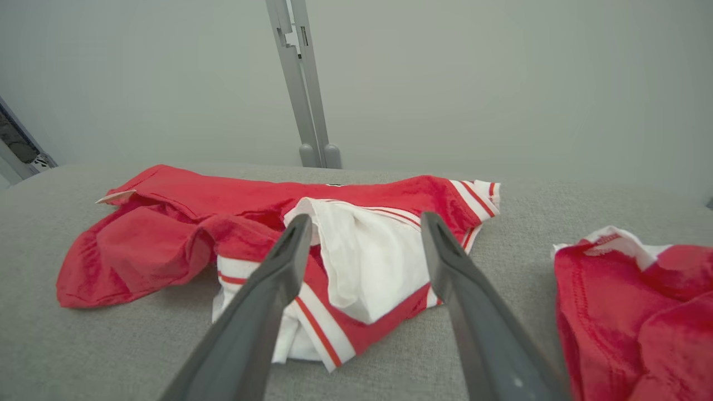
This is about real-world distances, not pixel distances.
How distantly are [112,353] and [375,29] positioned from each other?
23.54 inches

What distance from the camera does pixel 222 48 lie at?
0.612m

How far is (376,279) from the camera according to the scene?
0.169 meters

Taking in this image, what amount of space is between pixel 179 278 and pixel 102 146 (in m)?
1.006

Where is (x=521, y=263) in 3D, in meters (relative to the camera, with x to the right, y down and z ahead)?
(0.138, 0.054, 0.227)

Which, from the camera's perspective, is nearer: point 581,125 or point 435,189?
point 435,189

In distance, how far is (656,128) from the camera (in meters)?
0.528

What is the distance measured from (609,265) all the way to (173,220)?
0.326 metres

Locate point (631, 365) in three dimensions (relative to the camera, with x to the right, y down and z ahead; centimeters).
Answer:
(13.2, 8.0, 12.3)

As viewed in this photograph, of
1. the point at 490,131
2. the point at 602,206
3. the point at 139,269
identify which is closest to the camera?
the point at 139,269

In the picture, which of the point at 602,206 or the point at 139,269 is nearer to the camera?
the point at 139,269

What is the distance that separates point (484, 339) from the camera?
0.063 metres

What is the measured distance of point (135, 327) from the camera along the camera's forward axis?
207 millimetres

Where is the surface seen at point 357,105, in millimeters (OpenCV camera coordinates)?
(5, -216, 632)

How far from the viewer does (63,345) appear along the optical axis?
0.655 feet

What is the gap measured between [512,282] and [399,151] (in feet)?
1.660

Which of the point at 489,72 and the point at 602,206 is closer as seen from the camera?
the point at 602,206

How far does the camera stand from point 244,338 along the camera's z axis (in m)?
0.062

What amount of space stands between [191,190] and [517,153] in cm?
64.6

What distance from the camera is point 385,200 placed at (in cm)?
24.8

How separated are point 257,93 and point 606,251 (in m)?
0.700

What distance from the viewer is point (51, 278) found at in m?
0.255

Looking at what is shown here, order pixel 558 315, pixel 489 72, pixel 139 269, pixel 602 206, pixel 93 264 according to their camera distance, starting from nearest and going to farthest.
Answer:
pixel 558 315, pixel 139 269, pixel 93 264, pixel 602 206, pixel 489 72
